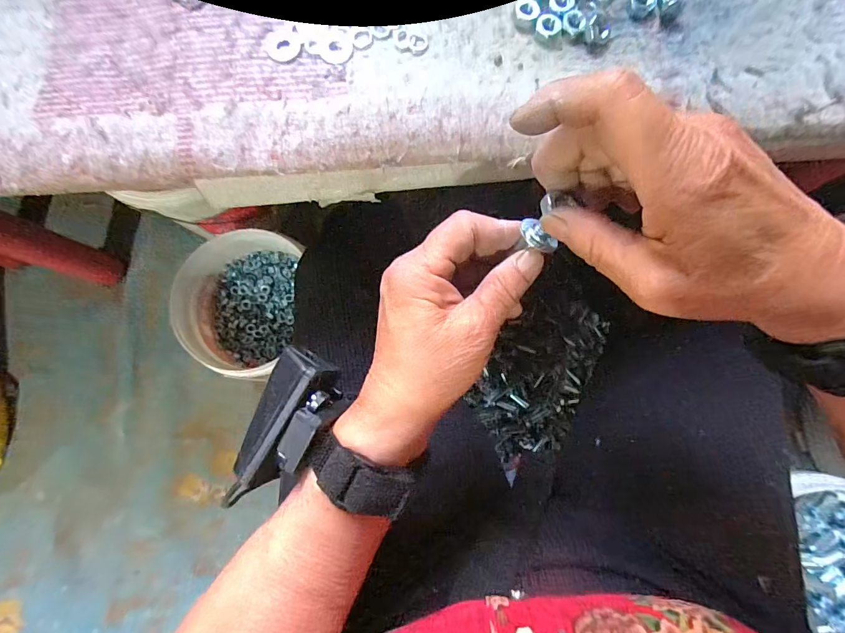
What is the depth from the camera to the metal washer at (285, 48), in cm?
25.6
